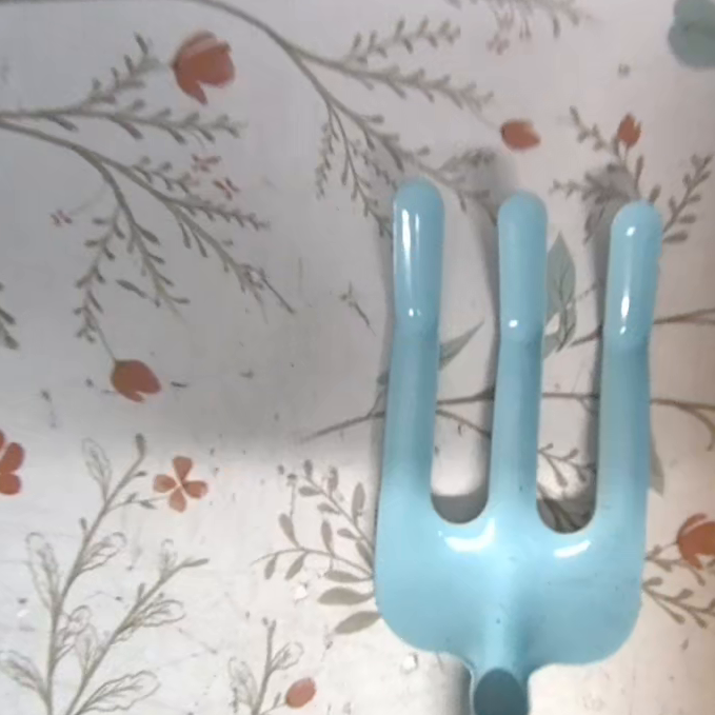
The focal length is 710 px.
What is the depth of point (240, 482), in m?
0.173
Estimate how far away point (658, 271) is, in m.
0.167
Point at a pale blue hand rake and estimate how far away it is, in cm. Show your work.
Pixel: (517, 507)
Edges: (374, 595), (639, 609)
Span in pixels = √((639 - 374)² + (609 - 595)²) = 265 px
True span ≈ 6.2 cm
Depth = focal length · true span / span in pixels = 710 · 6.2 / 265 = 16.6 cm
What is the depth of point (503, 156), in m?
0.178
